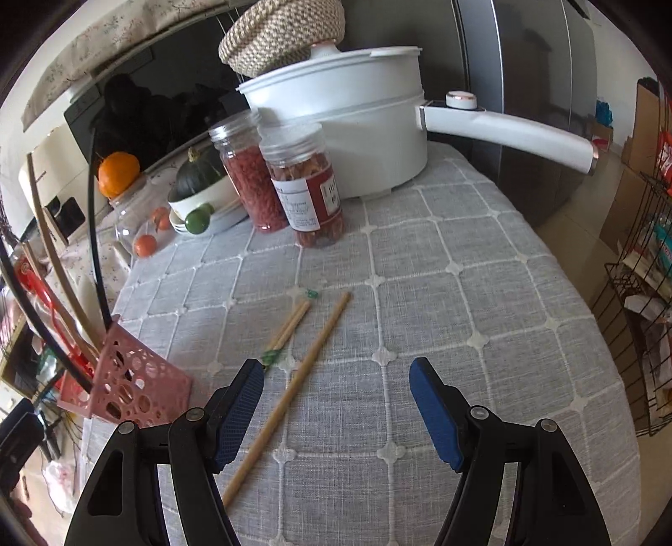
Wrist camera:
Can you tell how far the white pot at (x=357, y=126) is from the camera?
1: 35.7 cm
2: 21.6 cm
2: 21.6 cm
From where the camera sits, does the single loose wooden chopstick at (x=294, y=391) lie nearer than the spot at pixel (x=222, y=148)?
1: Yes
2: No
1: Yes
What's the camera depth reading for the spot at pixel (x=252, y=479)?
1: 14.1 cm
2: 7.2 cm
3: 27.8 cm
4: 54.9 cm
1: 14.1 cm
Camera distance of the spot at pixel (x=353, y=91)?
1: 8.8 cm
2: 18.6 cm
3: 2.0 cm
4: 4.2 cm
2: 18.6 cm
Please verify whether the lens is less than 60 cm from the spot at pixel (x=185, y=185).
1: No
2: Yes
2: Yes
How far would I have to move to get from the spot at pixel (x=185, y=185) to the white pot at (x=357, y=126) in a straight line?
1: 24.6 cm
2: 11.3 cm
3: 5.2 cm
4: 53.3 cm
1: 24.6 cm
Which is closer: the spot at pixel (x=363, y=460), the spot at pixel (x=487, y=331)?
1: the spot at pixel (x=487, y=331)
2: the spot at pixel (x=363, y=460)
2: the spot at pixel (x=363, y=460)
